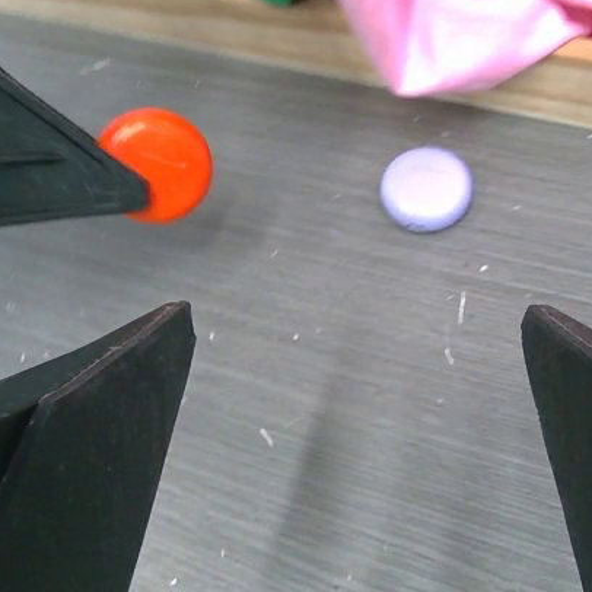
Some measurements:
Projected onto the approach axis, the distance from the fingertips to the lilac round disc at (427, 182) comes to 13.9 cm.
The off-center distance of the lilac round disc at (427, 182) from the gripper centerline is 3.6 cm right.
